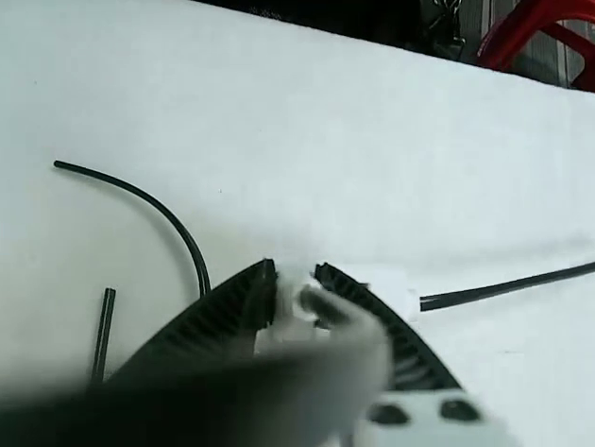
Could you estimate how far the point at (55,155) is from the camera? Estimated at 21.8 cm.
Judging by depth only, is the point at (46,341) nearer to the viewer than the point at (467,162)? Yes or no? yes
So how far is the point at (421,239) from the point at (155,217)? 13.3 cm or so.
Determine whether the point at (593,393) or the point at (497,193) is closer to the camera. The point at (593,393) is closer to the camera.
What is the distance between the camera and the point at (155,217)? 20.9 cm.
